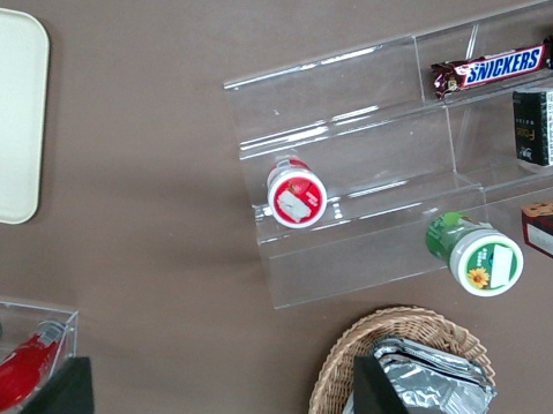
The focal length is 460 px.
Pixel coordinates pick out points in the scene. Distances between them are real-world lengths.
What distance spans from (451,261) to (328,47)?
289 millimetres

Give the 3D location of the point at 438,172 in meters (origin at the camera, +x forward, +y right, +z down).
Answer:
(0.581, 0.201, -0.043)

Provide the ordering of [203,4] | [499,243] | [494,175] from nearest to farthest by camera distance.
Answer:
[499,243] < [203,4] < [494,175]

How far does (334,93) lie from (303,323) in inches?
11.93

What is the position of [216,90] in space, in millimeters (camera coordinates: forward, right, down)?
(543, -72, -140)

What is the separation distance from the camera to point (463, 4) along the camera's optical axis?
1.753 ft

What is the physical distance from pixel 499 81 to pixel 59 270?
1.858ft

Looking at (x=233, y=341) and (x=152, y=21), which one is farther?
(x=233, y=341)

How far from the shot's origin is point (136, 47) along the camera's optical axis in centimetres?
53.0

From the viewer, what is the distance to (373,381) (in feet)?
0.411

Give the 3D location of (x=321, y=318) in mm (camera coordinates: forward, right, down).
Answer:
(621, 60, 151)

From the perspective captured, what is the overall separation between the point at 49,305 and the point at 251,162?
0.333m

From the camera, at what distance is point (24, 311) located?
23.80 inches

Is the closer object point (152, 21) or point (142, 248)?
point (152, 21)

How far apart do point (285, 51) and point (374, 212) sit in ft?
0.720

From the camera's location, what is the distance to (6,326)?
1.994ft

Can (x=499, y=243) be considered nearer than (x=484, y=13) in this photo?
Yes

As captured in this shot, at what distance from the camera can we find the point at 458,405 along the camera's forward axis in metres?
0.558

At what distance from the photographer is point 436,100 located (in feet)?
1.821

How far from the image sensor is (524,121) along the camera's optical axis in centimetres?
46.3

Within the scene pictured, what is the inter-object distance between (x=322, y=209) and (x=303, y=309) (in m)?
0.250

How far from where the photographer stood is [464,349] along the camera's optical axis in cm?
60.9

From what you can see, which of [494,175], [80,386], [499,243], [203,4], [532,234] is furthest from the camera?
[494,175]
